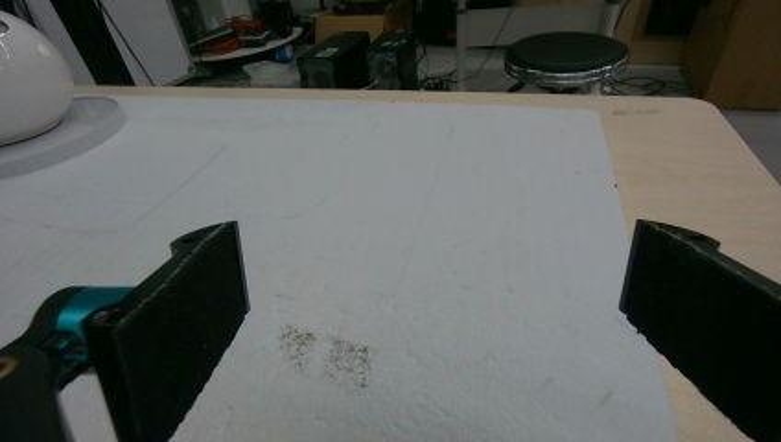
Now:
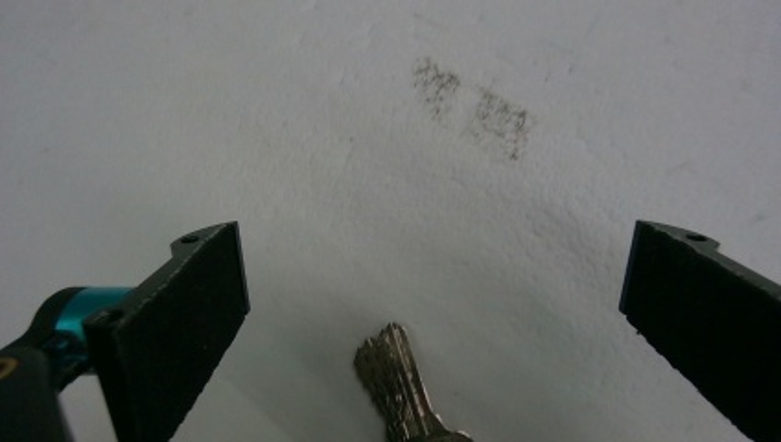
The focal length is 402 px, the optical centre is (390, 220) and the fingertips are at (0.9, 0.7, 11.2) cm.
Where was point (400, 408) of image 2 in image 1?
out of view
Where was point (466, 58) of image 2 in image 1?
[318, 317]
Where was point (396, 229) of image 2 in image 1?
out of view
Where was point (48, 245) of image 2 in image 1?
out of view
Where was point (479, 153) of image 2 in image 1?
[336, 390]
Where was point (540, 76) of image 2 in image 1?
[374, 317]
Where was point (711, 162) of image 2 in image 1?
[504, 348]
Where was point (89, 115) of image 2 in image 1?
out of view
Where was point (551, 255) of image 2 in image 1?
out of view
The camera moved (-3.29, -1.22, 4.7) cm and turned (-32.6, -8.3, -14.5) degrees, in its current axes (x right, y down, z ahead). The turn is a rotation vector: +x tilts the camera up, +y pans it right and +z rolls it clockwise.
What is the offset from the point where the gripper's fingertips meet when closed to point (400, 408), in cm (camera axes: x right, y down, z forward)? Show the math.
Same point in image 1: out of view, so can't triangulate
Estimated depth ≈ 11.6 cm
Right of the camera = (x - centre x) × depth / focal length = (400 - 390) × 11.6 / 402 = 0.3 cm
Down from the camera = (y - centre y) × depth / focal length = (408 - 220) × 11.6 / 402 = 5.4 cm
Offset = (right, down, depth) - fingertips = (0.3, 5.4, 11.6) - (0.9, 0.7, 11.2) = (-0.6, 4.7, 0.4) cm
If I closed now, would that point be between the fingertips? no
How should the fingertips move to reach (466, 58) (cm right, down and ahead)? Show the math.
Same point in image 1: (318, 317)
Lens distortion: small
With the camera's turn undone = (318, 317) rotated by (32.6, 8.3, 14.5) degrees = (384, 69)
Shift in x = 384 - 466 = -82 px
Pixels from centre = 384 - 390 = -6 px
Depth = (focal length × move right - pixels from centre × move ahead) / shift = (402 × (-3.29) - (-6) × 4.7) / (-82) = (-1322.58 - (-28.2)) / (-82) = -1294.38 / (-82) = 15.8 cm
Right of the camera = (x - centre x) × depth / focal length = (466 - 390) × 15.8 / 402 = 3.0 cm
Down from the camera = (y - centre y) × depth / focal length = (58 - 220) × 15.8 / 402 = -6.4 cm
Offset = (right, down, depth) - fingertips = (3.0, -6.4, 15.8) - (0.9, 0.7, 11.2) = (2.1, -7.1, 4.6) cm
If I closed now, would that point be between the fingertips? no
